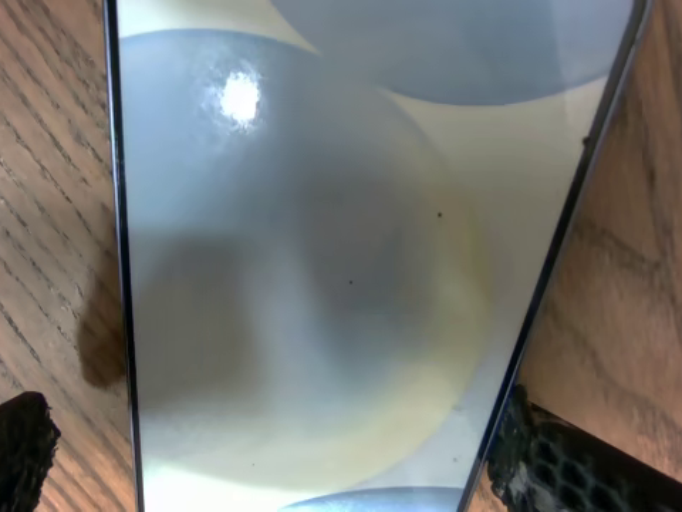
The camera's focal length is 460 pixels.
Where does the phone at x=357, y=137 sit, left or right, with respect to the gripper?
Right
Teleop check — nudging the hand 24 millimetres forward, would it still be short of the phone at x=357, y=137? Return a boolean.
False
